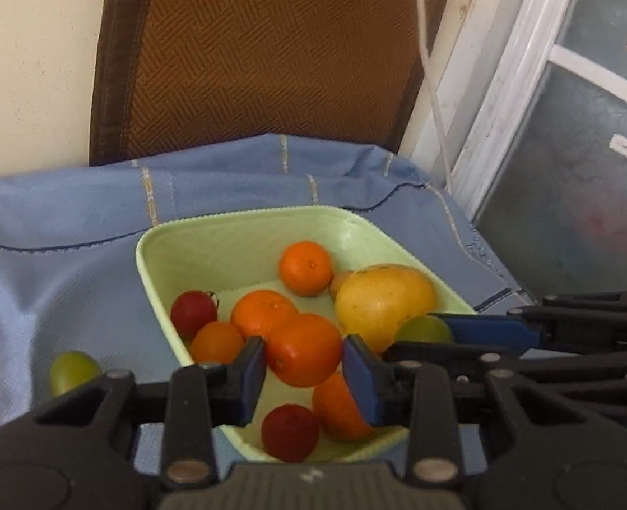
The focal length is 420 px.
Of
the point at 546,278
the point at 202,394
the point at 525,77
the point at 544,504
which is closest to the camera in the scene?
the point at 544,504

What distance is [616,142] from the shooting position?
0.360m

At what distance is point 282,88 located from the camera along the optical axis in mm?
392

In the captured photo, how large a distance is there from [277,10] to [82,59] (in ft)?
0.589

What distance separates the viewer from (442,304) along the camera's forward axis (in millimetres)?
260

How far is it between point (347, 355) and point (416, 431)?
0.069 m

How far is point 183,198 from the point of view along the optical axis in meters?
0.340

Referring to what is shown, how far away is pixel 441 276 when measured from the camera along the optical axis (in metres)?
0.367

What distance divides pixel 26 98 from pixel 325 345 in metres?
0.330

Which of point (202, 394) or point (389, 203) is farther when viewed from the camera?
point (389, 203)

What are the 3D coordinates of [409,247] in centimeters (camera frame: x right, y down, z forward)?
(9.1, -0.7, 39.0)

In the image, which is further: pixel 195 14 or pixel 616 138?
pixel 616 138

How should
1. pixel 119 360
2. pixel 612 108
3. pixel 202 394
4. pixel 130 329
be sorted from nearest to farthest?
pixel 202 394 → pixel 119 360 → pixel 130 329 → pixel 612 108

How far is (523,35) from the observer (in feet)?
1.381

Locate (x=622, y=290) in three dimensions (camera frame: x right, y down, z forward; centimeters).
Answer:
(35.5, 4.2, 38.4)

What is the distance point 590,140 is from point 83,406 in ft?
1.663

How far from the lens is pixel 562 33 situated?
1.258 ft

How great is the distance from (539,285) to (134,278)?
46.8 cm

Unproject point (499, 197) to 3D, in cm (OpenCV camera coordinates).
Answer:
(24.7, -7.5, 51.2)

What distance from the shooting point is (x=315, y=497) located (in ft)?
0.175

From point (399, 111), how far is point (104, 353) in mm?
442

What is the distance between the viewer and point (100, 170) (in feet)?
1.051

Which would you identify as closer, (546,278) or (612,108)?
(612,108)
